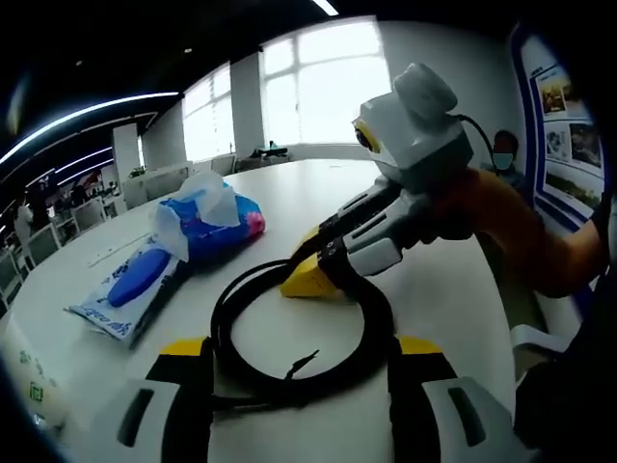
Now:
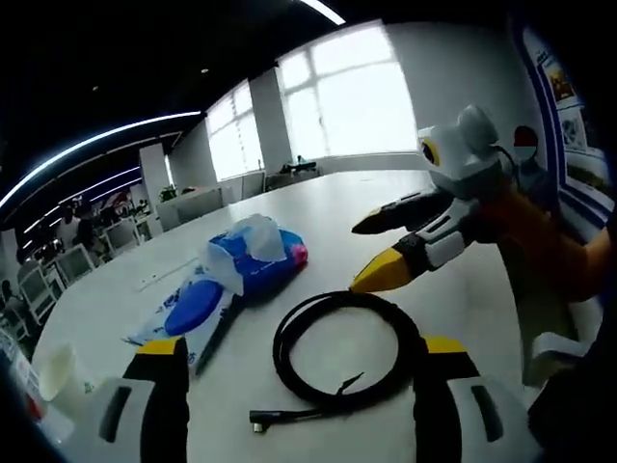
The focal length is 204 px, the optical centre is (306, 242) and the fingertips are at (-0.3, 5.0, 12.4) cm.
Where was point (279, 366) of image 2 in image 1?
[216, 342]
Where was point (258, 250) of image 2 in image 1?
[209, 213]
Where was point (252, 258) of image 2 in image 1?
[202, 222]
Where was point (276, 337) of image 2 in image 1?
[217, 306]
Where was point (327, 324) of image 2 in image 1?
[277, 295]
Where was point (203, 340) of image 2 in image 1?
[141, 309]
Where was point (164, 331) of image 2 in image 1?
[107, 301]
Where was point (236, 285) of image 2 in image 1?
[182, 249]
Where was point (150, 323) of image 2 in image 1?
[95, 294]
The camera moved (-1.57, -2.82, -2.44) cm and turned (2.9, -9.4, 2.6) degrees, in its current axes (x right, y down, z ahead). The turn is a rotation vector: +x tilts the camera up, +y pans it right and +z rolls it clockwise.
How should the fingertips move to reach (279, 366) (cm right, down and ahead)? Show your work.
Same point in image 1: (216, 342)
Lens distortion: too large to triangulate
Depth by eye ≈ 14.5 cm
Right of the camera ≈ -2.2 cm
Down from the camera ≈ 10.1 cm
From the fingertips = (right, down, depth) - fingertips = (-2.2, 10.1, 14.5) - (-0.3, 5.0, 12.4) = (-1.9, 5.1, 2.1) cm
If I closed now, would that point be between the fingertips? no
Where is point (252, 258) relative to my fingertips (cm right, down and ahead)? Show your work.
Same point in image 1: (202, 222)
Lens distortion: too large to triangulate
Depth by eye ≈ 24.4 cm
Right of the camera = (x - centre x) * depth / focal length = (252 - 306) * 24.4 / 204 = -6.5 cm
Down from the camera = (y - centre y) * depth / focal length = (258 - 242) * 24.4 / 204 = 1.9 cm
From the fingertips = (right, down, depth) - fingertips = (-6.5, 1.9, 24.4) - (-0.3, 5.0, 12.4) = (-6.2, -3.1, 12.0) cm
If I closed now, would that point be between the fingertips? no
